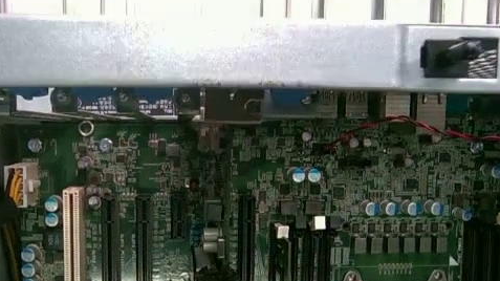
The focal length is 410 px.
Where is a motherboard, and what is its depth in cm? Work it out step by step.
Location: (338, 224)
Endpoints: (21, 222), (462, 238)
Span in pixels = sqrt((462 - 21)^2 + (238 - 222)^2) = 441 px
Real span ≈ 27.3 cm
Depth = focal length * real span / span in pixels = 410 * 27.3 / 441 = 25.4 cm
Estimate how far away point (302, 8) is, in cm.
26.5
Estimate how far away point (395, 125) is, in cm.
24.9
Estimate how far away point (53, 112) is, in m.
0.149
